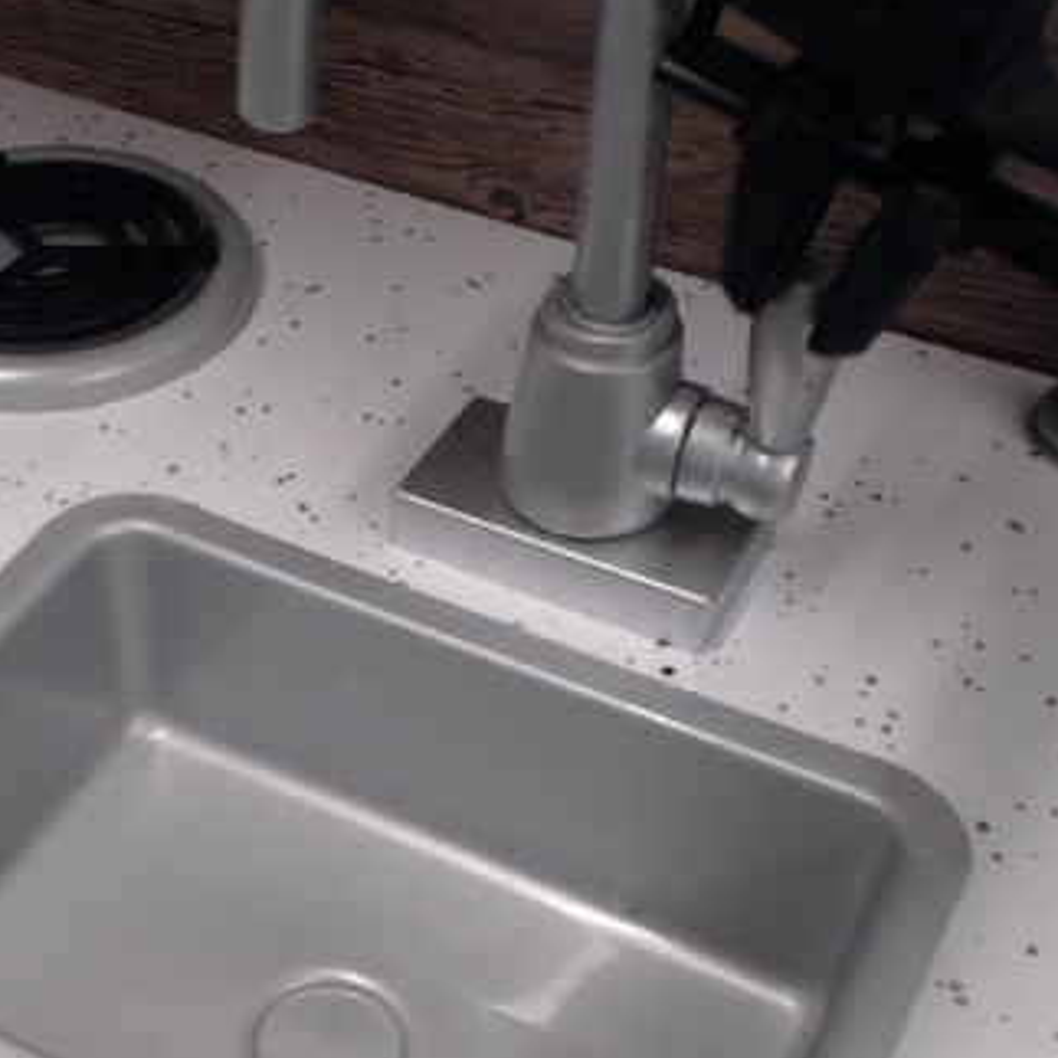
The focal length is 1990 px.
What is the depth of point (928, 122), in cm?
39.3
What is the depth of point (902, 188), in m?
0.41
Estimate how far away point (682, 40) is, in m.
0.42
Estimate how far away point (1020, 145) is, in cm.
38.9
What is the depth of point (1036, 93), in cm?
39.9
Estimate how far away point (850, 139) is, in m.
0.41
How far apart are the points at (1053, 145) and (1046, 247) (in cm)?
2.2
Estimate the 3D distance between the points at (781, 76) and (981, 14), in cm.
5.4
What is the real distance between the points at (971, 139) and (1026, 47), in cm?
3.3
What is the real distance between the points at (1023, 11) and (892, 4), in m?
0.02
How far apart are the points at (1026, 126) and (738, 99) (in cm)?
6.0
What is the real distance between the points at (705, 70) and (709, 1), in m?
0.01
